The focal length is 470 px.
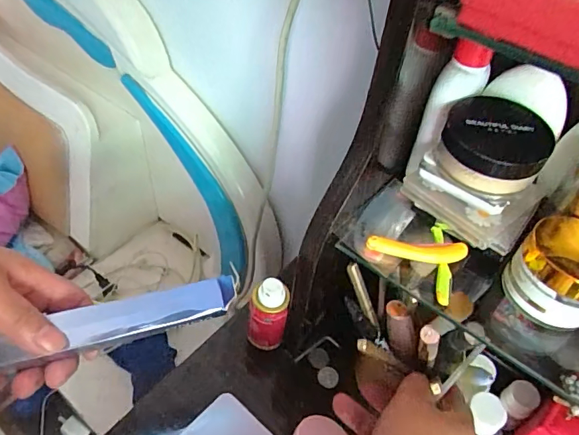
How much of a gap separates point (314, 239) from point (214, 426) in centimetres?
17.9

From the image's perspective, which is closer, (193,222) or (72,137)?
(72,137)

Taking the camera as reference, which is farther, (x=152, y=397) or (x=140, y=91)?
(x=140, y=91)

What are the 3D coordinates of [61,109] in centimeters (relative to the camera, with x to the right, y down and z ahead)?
(-36.0, -17.1, 73.8)

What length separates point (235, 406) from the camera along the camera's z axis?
0.38m

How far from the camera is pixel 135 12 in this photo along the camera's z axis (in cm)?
63.7

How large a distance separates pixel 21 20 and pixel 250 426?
0.85 m

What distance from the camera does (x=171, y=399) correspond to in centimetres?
39.3

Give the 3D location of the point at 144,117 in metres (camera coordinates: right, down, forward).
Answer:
(-0.248, -0.170, 0.797)

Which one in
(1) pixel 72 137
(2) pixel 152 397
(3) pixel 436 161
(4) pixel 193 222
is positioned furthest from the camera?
(4) pixel 193 222

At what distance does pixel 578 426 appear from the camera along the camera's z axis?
0.33 metres

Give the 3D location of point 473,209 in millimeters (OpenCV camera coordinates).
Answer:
(120, -5, 303)

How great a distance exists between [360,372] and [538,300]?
16.5 centimetres

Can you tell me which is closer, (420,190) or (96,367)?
(420,190)

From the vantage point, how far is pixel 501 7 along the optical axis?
22.4 centimetres

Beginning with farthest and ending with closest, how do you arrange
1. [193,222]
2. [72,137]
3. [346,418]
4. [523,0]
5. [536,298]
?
[193,222], [72,137], [346,418], [536,298], [523,0]

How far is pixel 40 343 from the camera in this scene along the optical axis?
272 millimetres

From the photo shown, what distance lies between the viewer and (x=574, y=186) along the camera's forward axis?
29.5 centimetres

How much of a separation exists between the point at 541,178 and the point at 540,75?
2.70 inches

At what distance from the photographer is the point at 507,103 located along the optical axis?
307 mm

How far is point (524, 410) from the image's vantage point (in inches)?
14.70

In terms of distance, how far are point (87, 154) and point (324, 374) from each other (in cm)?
53.8

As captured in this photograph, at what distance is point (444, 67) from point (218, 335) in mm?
294
